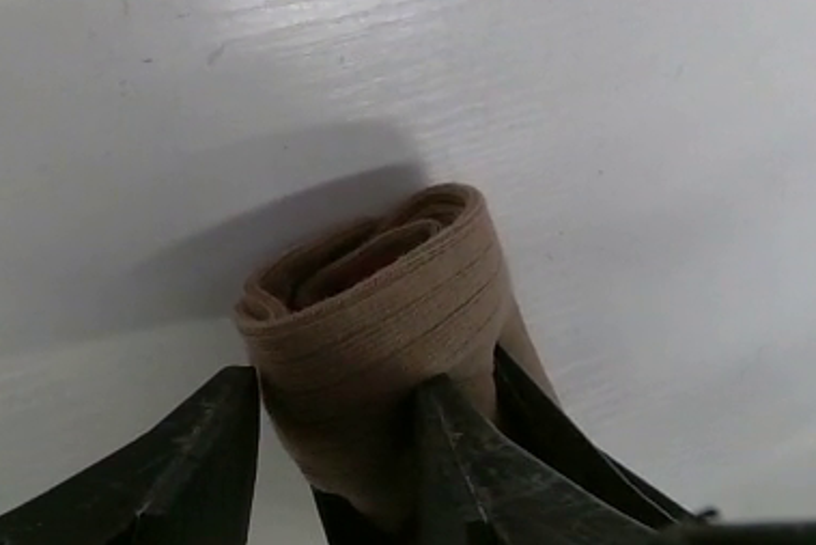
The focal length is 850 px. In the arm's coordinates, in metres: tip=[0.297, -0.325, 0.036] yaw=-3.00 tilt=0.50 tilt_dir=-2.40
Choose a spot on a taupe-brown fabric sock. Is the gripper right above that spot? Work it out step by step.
Taupe-brown fabric sock: pixel (395, 300)
Going straight down, the gripper lands at: (332, 381)
Offset right in the picture ~ 0.009 m
Offset up in the picture ~ 0.019 m
Picture right, in the arm's axes = (cos(yaw), sin(yaw)) = (cos(-3.00), sin(-3.00)) = (-0.990, -0.141)
Picture up, in the arm's axes = (-sin(yaw), cos(yaw)) = (0.141, -0.990)
Move = offset right * picture right + offset up * picture up = 0.009 * (-0.990, -0.141) + 0.019 * (0.141, -0.990) = (-0.006, -0.020) m
Target = tip + move = (0.297, -0.325) + (-0.006, -0.020) = (0.291, -0.345) m
Length of the move = sqrt((-0.006)**2 + (-0.020)**2) = 0.021 m
Lined up (within 0.02 m)? 0.021 >= 0.02, so no
